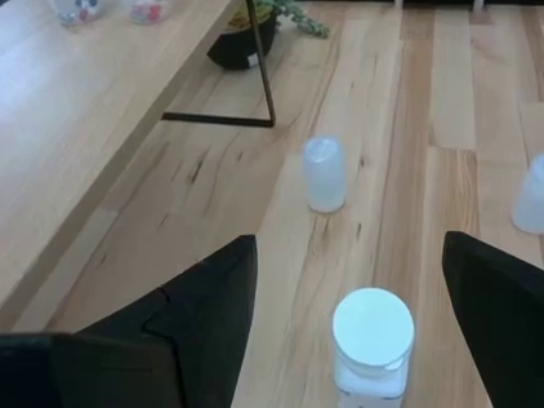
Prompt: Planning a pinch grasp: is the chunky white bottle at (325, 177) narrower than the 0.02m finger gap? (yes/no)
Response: No

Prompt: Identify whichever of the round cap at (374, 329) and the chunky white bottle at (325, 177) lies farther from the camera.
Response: The chunky white bottle

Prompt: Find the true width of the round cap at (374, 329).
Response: 0.038m

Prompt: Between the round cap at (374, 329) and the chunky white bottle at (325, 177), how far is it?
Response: 0.148m

